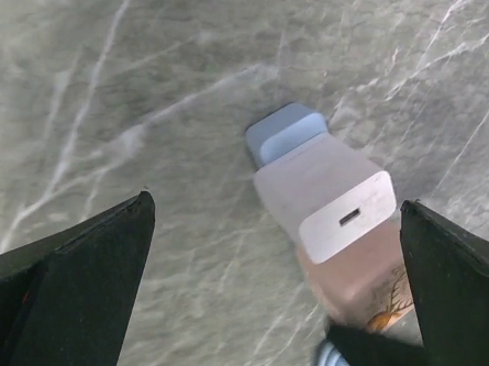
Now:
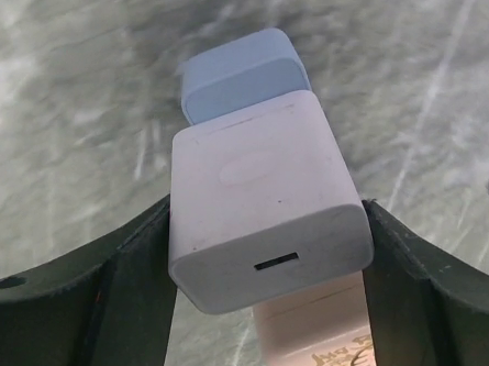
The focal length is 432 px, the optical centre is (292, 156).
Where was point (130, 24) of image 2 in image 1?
[329, 70]
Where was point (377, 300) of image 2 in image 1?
on the gripper
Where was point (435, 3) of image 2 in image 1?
[465, 118]
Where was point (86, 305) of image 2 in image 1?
on the gripper
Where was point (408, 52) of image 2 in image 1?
[443, 142]
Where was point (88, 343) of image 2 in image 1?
on the gripper
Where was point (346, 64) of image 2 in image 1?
[413, 136]
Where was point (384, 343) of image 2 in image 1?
on the gripper
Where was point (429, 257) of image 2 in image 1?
on the gripper
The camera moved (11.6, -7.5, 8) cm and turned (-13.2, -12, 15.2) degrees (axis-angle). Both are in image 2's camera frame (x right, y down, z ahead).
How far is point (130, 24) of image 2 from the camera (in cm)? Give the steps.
Match in image 1: (329, 70)
Lens distortion: small
Without the rotation = (329, 70) rotated by (13.2, 12, -15.2) degrees = (388, -66)
Parallax in x = 388 − 130 = 258 px
Pixels from centre = 388 − 292 = 96 px
Depth = (focal length × move right − pixels from centre × move ahead) ÷ parallax = (432 × 11.6 − 96 × 8) ÷ 258 = (5011.2 − 768) ÷ 258 = 4243.2 ÷ 258 = 16.4 cm
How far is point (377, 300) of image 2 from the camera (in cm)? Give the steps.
Match in image 1: it moves with the camera, so can't triangulate
Estimated depth ≈ 11.9 cm
